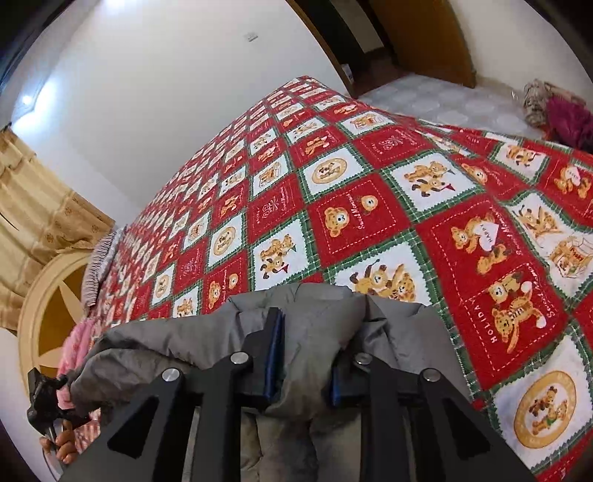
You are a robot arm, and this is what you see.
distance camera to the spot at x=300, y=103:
54 cm
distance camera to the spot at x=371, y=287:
18 cm
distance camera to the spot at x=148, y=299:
42 cm
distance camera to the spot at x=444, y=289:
14 cm
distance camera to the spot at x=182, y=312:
33 cm
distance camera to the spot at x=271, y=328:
10 cm
